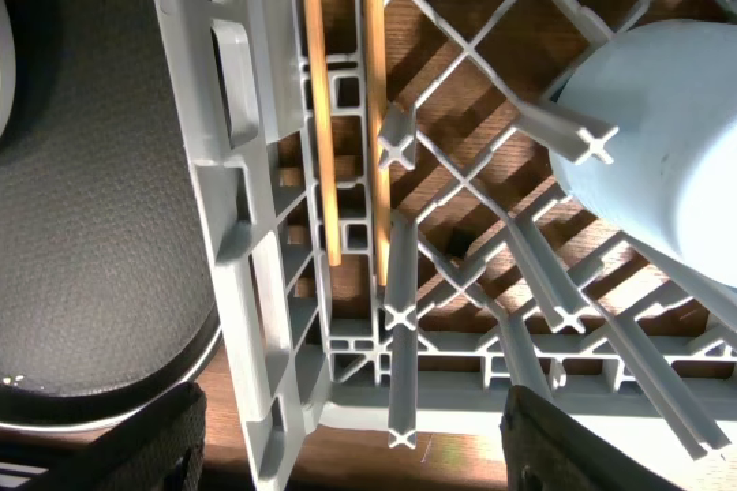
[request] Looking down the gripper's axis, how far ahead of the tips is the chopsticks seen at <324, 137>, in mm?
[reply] Looks like 129 millimetres.
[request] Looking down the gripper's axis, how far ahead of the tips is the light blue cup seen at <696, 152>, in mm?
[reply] Looks like 33 millimetres.
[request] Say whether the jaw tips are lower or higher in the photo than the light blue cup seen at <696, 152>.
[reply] The jaw tips are lower in the photo.
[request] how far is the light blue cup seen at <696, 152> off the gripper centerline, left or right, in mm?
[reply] 82 millimetres to the right or so.
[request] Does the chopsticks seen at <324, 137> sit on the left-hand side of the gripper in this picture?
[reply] yes
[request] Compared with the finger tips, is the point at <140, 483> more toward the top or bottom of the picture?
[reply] The point at <140, 483> is closer to the bottom edge than the finger tips.
